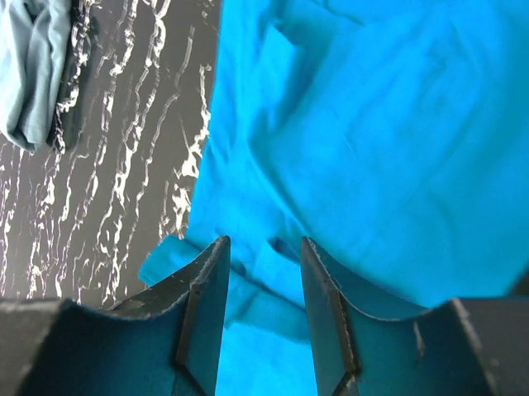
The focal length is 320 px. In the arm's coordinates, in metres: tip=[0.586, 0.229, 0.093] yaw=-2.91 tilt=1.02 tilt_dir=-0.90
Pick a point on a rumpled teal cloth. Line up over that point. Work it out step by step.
Rumpled teal cloth: pixel (372, 148)
Where the gripper would land: (326, 232)
Offset right in the picture ≈ 0.029 m
Offset up in the picture ≈ 0.051 m
Picture right, in the arm's axes = (cos(yaw), sin(yaw)) = (cos(-2.91), sin(-2.91)) = (-0.973, -0.230)
Picture up, in the arm's axes = (-sin(yaw), cos(yaw)) = (0.230, -0.973)
Move = offset right × picture right + offset up × picture up = 0.029 × (-0.973, -0.230) + 0.051 × (0.230, -0.973) = (-0.016, -0.056) m
Goal = tip + move = (0.586, 0.229) + (-0.016, -0.056) = (0.570, 0.173) m
Length of the move = √((-0.016)² + (-0.056)²) = 0.058 m
Lined up to begin with (within 0.02 m)? 0.058 ≥ 0.02, so no
